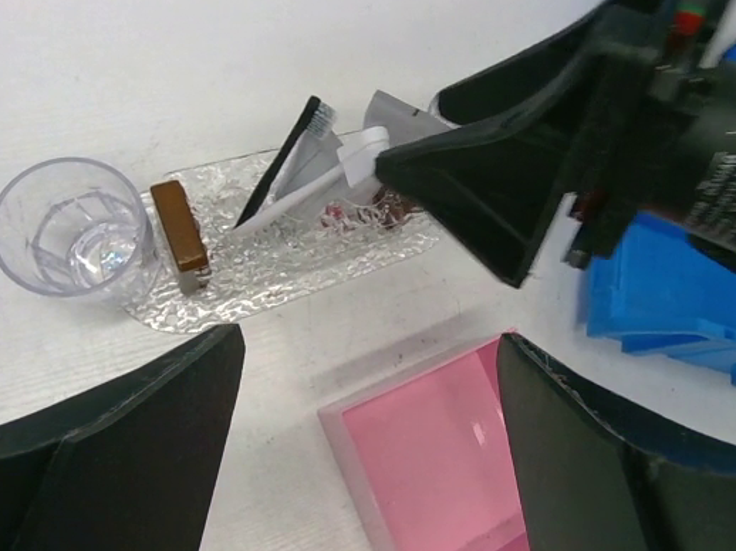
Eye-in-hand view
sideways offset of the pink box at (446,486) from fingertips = right by 0.052 m
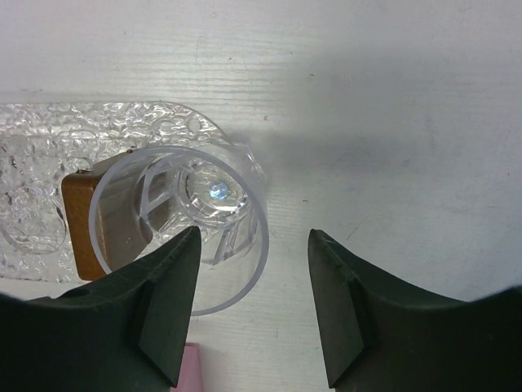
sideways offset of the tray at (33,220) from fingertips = left by 0.180 m
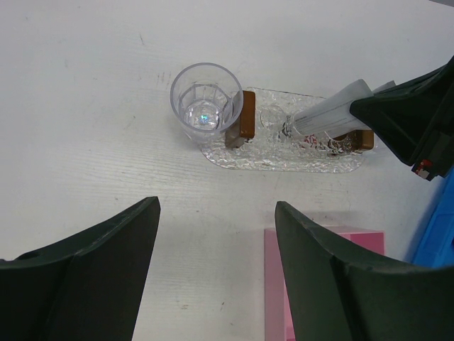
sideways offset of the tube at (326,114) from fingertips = right by 0.114 m
